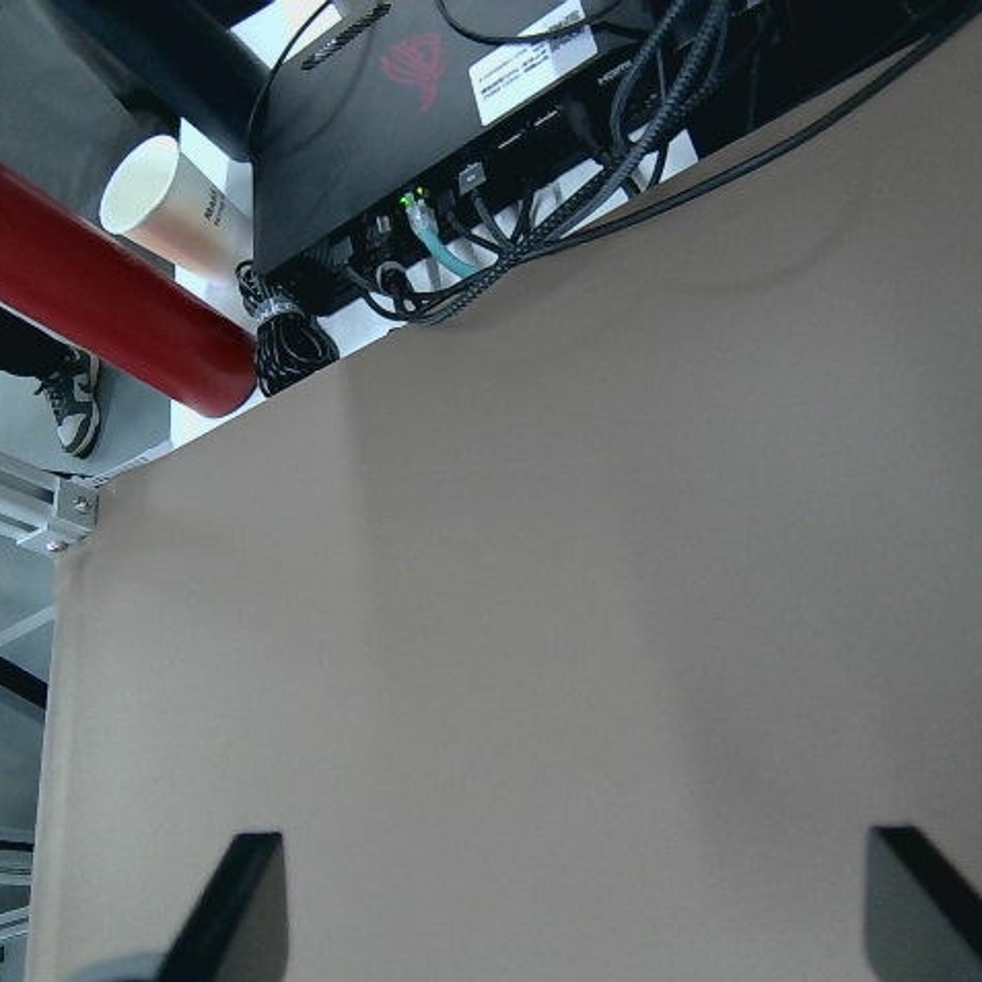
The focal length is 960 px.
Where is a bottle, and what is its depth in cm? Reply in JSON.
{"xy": [66, 276], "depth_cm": 50.3}
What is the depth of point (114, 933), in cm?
41.4
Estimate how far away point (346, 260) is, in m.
0.531
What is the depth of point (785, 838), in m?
0.283
